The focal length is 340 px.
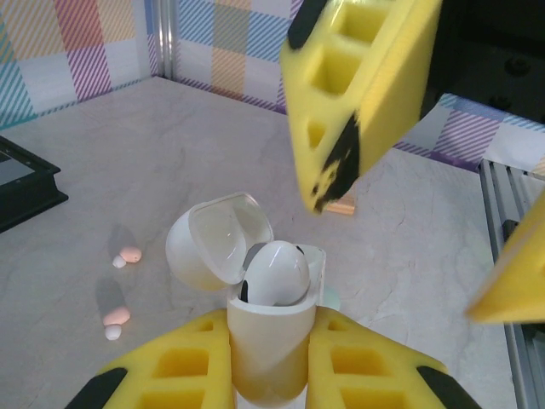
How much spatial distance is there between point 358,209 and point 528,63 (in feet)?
1.212

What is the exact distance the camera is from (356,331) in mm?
74

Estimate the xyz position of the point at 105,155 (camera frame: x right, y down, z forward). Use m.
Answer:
(-0.236, -0.073, 0.483)

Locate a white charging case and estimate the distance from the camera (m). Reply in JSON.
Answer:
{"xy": [264, 336], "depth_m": 0.070}

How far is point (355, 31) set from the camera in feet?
0.258

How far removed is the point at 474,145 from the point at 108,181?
648 mm

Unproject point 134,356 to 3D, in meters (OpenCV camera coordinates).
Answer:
(-0.025, 0.029, 0.064)

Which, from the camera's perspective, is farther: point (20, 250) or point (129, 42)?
point (129, 42)

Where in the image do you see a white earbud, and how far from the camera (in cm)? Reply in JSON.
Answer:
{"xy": [277, 273], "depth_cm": 7.6}

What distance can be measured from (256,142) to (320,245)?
9.98 inches

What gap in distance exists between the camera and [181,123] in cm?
59.8

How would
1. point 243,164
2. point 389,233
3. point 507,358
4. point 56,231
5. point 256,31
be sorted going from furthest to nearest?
point 256,31
point 243,164
point 389,233
point 56,231
point 507,358

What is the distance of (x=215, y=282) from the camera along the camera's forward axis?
0.074 m

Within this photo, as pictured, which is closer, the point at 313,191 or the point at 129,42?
the point at 313,191

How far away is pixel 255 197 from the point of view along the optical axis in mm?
450

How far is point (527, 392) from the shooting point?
28.0 cm

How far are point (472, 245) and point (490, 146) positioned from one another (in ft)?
1.003

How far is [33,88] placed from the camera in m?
0.556

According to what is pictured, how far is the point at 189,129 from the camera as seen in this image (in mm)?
583
